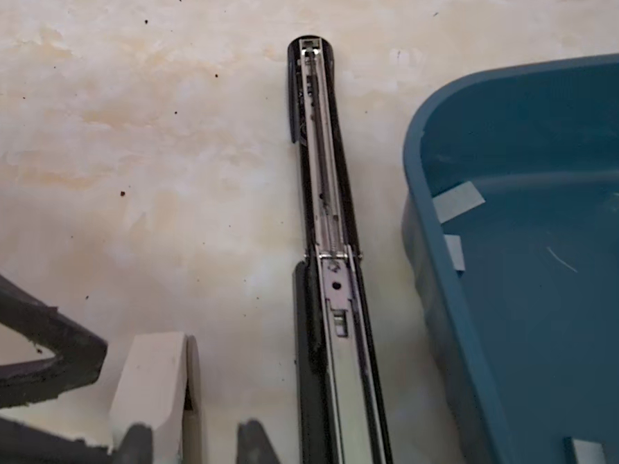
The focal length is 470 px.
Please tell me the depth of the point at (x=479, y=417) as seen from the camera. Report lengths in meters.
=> The camera is 0.154 m from the point at (x=479, y=417).
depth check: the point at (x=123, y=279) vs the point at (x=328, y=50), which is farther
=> The farther one is the point at (x=328, y=50).
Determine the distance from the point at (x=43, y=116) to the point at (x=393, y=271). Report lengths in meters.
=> Estimated: 0.238 m.
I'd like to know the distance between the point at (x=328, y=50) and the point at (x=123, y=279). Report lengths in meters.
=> Looks like 0.175 m.
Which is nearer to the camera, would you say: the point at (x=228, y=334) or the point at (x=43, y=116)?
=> Should be the point at (x=228, y=334).
